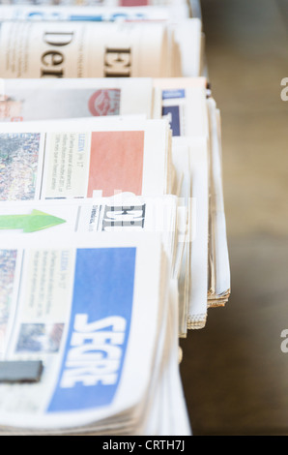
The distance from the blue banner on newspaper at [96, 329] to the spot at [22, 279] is 119mm.
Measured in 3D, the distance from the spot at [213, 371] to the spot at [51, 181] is 459mm.
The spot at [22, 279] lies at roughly 1127mm from the camera.
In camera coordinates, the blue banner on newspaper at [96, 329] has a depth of 1076mm.
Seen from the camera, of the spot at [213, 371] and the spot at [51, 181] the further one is the spot at [213, 371].
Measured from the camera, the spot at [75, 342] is 1069mm away.
